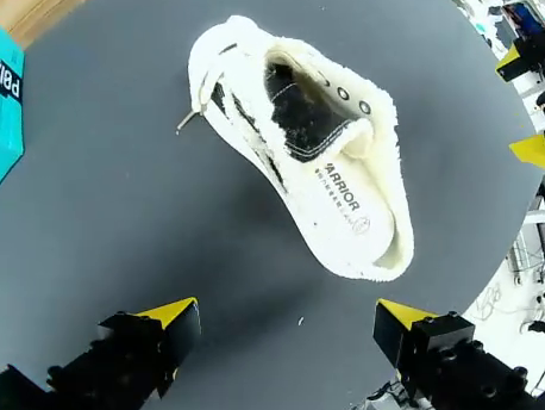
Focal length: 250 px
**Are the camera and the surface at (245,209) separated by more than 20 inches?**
No

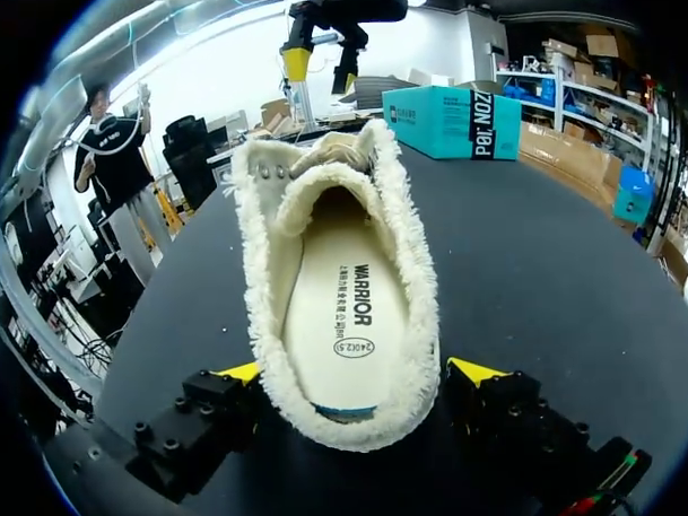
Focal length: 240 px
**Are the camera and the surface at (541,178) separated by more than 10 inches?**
Yes

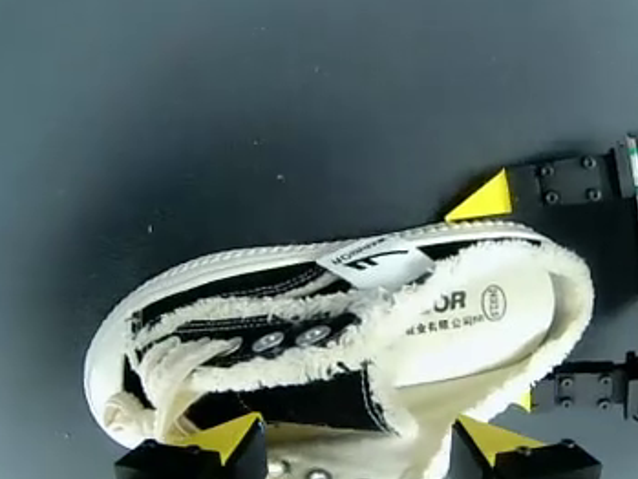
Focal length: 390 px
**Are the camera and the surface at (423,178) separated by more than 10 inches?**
No

